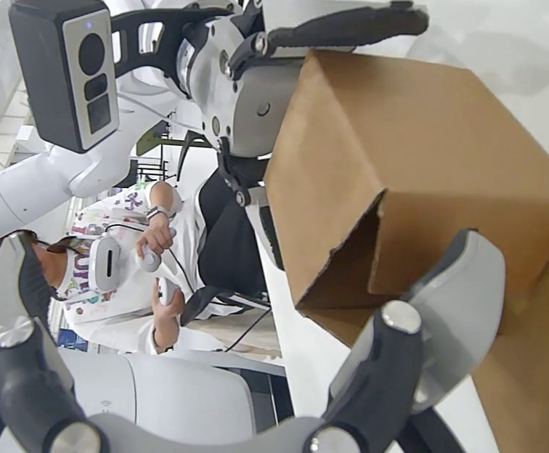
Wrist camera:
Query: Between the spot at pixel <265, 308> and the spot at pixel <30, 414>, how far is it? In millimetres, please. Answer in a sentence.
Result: The spot at pixel <265, 308> lies at a distance from the spot at pixel <30, 414> of about 906 mm.
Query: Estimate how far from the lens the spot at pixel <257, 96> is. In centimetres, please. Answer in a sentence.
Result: Seen from the camera, the spot at pixel <257, 96> lies at a depth of 17.6 cm.
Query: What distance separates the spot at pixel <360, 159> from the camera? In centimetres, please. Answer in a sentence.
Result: The distance between the lens and the spot at pixel <360, 159> is 11.4 cm.
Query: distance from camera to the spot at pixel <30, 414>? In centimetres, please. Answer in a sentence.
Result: The spot at pixel <30, 414> appears at a camera distance of 5.7 cm.
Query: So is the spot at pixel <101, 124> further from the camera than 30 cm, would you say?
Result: no
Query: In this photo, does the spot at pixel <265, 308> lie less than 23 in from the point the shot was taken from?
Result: no
